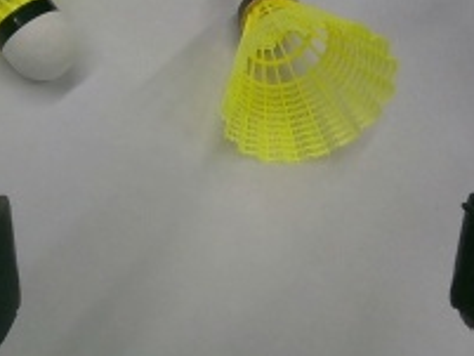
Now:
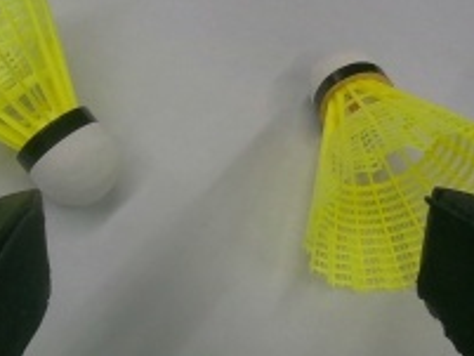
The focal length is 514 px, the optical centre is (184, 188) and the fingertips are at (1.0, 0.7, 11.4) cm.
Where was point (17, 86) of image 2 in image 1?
out of view
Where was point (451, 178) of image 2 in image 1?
[337, 76]
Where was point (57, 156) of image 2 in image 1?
[27, 32]
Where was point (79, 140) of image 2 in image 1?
[44, 21]
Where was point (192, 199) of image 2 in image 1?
[135, 85]
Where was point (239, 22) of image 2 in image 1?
out of view
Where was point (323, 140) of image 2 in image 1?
[240, 42]
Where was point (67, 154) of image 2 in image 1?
[35, 30]
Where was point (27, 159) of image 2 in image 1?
[0, 36]
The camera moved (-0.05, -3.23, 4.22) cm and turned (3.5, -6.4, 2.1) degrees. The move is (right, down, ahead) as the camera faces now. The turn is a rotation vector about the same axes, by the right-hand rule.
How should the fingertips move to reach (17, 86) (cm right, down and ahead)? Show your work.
In image 1: out of view, so can't triangulate
Depth by eye ≈ 14.4 cm
Right of the camera = (x − centre x) × depth ÷ focal length = (17 − 184) × 14.4 ÷ 514 = -4.7 cm
Down from the camera = (y − centre y) × depth ÷ focal length = (86 − 188) × 14.4 ÷ 514 = -2.9 cm
From the fingertips = (right, down, depth) − fingertips = (-4.7, -2.9, 14.4) − (1.0, 0.7, 11.4) = (-5.7, -3.6, 3.0) cm
Would the fingertips close on that exact spot? no
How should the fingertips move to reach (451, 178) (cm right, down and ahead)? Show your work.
In image 1: (337, 76)
Lens distortion: small
Corrected for the turn = (337, 76) rotated by (-3.5, 6.4, -2.1) degrees = (396, 98)
Disparity in y = 98 − 178 = -80 px
Pixels from centre = 98 − 188 = -90 px
Depth = (focal length × move down − pixels from centre × move ahead) ÷ disparity = (514 × (-3.23) − (-90) × 4.22) ÷ (-80) = (-1660.22 − (-379.8)) ÷ (-80) = -1280.42 ÷ (-80) = 16.0 cm
Right of the camera = (x − centre x) × depth ÷ focal length = (451 − 184) × 16.0 ÷ 514 = 8.3 cm
Down from the camera = (y − centre y) × depth ÷ focal length = (178 − 188) × 16.0 ÷ 514 = -0.3 cm
From the fingertips = (right, down, depth) − fingertips = (8.3, -0.3, 16.0) − (1.0, 0.7, 11.4) = (7.3, -1.0, 4.6) cm
Would the fingertips close on that exact spot? no
